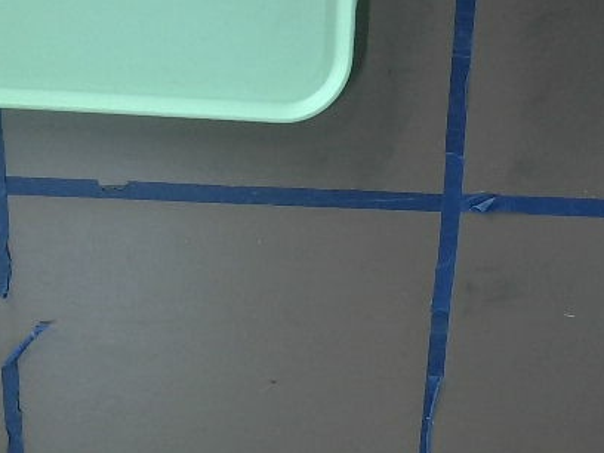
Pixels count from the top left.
pixel (249, 68)-pixel (105, 449) closer to camera:
Pixel (249, 68).
camera range to pixel (113, 71):
36 cm.
sensor-to-pixel (536, 184) distance:
36 cm.
depth of pixel (61, 6):
35 cm.
straight-line distance pixel (113, 71) to pixel (490, 120):
20 cm.
pixel (350, 191) depth estimate:
37 cm.
distance from pixel (536, 184) to pixel (249, 68):
16 cm.
